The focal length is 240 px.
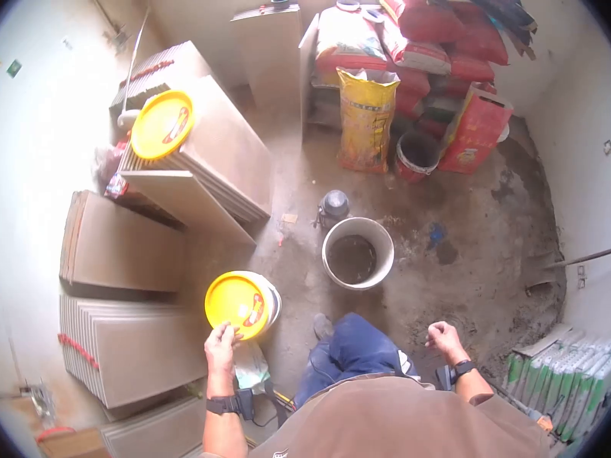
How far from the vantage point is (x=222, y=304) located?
0.92 meters

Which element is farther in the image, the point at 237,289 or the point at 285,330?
the point at 285,330

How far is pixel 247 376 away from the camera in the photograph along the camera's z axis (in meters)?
0.91

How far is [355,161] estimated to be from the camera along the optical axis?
1219mm

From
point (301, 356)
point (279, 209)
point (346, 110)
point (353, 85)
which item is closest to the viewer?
point (353, 85)

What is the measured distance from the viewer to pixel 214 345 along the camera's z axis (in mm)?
423

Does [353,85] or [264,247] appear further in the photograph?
[264,247]

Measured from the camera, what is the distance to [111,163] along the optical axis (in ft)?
2.60

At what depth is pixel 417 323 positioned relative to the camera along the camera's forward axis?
1.13 meters

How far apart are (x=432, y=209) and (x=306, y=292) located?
0.88m

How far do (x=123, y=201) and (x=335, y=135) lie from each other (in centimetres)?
126.2

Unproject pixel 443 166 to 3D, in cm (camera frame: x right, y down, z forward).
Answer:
(83.9, -37.3, 121.0)

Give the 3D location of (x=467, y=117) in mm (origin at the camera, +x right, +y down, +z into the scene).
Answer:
(828, -559, 887)

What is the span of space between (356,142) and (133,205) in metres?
1.15

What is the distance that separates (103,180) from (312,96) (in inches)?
47.69

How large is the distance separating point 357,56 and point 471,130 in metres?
0.69

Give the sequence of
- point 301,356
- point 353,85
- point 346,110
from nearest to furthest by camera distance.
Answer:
1. point 353,85
2. point 346,110
3. point 301,356

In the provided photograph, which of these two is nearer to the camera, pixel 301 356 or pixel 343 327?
pixel 343 327

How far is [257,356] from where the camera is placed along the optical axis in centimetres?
107.8

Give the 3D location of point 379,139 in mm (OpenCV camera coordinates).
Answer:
(380, -450, 1096)

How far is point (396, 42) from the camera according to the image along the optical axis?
74.7 cm

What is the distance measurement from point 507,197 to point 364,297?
1.15m

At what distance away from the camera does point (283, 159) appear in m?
1.45
